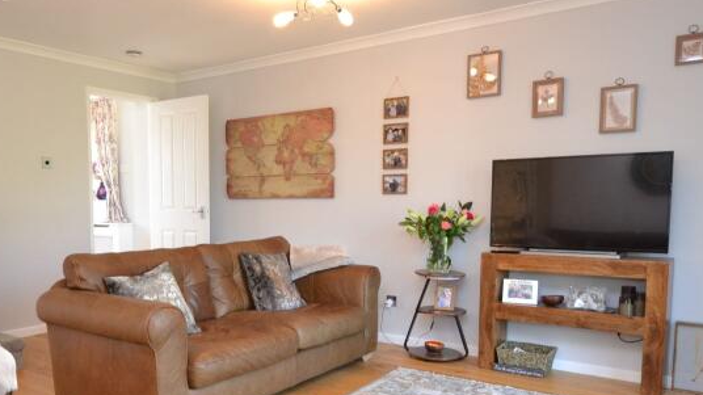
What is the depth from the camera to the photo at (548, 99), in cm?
350.5
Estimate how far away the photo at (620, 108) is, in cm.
323.1
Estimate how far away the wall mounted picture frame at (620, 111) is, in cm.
323.1
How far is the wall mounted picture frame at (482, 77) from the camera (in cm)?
366.9
